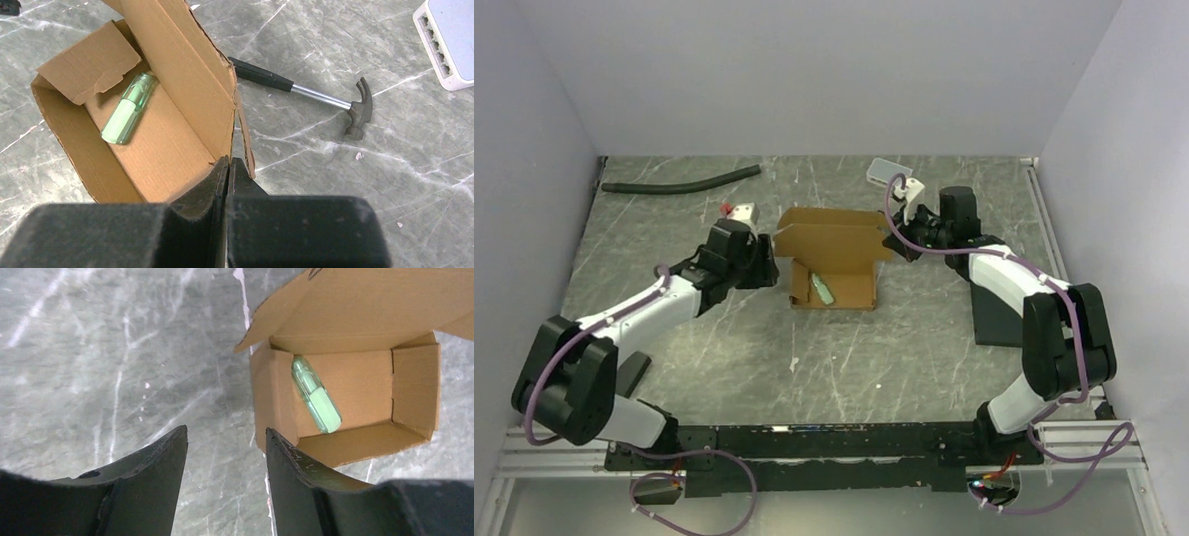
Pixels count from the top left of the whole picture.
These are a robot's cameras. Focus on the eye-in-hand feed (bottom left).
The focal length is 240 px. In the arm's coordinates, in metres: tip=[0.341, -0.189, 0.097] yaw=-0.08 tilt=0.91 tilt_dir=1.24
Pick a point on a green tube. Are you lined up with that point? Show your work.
Green tube: at (317, 395)
Spot straight below the gripper: (203, 420)
Gap right in the image ~ 0.111 m
Gap up in the image ~ 0.026 m
Image right, in the arm's axes = (cos(yaw), sin(yaw)) = (cos(-0.08), sin(-0.08)) = (0.997, -0.080)
Image up, in the arm's axes = (-sin(yaw), cos(yaw)) = (0.080, 0.997)
Move = gap right * image right + gap up * image up = 0.111 * (0.997, -0.080) + 0.026 * (0.080, 0.997) = (0.113, 0.017) m
Goal = tip + move = (0.341, -0.189) + (0.113, 0.017) = (0.454, -0.172) m
Length of the move = sqrt(0.113**2 + 0.017**2) = 0.114 m
Lined up (within 0.02 m)? 0.114 >= 0.02, so no
